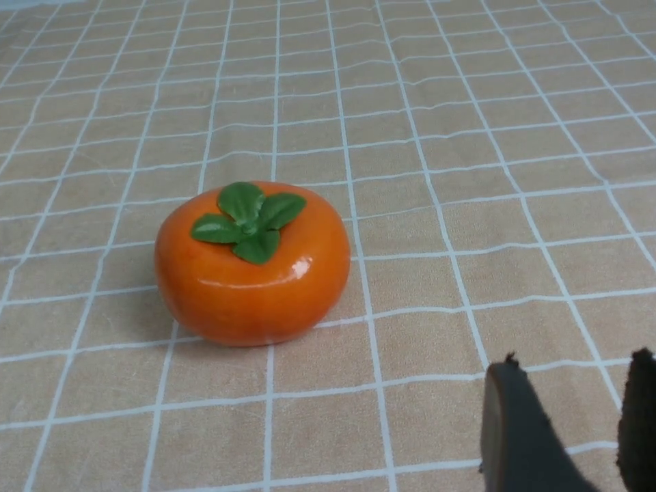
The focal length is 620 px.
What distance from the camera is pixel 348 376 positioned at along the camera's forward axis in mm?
275

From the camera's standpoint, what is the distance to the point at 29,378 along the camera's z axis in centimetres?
29.4

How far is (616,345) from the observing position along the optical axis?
0.274 m

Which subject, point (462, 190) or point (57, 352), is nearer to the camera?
point (57, 352)

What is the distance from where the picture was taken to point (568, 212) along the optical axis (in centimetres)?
34.6

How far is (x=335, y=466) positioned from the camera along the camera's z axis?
24.3 cm

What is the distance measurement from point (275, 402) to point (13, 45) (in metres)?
0.537

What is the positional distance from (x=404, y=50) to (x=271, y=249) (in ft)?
1.046

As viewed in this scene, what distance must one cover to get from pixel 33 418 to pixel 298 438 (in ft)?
0.395

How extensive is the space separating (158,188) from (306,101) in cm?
13.9

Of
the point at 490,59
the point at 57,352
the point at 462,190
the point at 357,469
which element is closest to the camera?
the point at 357,469

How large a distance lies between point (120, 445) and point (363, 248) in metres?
0.156

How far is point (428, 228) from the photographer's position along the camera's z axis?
346mm

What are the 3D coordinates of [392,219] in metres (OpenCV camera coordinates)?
(0.037, -0.015, 0.356)

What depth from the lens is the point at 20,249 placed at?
371 mm

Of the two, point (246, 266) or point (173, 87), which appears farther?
point (173, 87)

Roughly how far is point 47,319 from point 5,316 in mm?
25

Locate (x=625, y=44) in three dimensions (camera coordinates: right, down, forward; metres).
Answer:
(0.232, -0.157, 0.487)

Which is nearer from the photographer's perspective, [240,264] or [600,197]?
[240,264]

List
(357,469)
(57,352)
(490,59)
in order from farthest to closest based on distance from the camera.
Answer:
(490,59), (57,352), (357,469)

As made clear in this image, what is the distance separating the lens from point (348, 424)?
10.11 inches

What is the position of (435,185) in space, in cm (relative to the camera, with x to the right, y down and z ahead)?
(6.5, -3.7, 37.6)

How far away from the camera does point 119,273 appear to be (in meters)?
0.345
